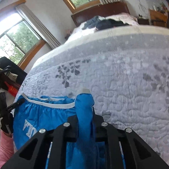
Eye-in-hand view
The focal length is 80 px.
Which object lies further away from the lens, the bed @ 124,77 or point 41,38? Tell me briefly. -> Point 41,38 sits farther back.
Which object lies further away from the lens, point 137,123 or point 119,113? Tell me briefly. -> Point 119,113 sits farther back.
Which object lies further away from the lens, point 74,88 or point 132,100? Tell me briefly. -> Point 74,88 sits farther back.
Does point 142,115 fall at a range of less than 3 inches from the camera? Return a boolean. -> false
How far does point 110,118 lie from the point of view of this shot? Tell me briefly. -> 6.6 inches from the camera.
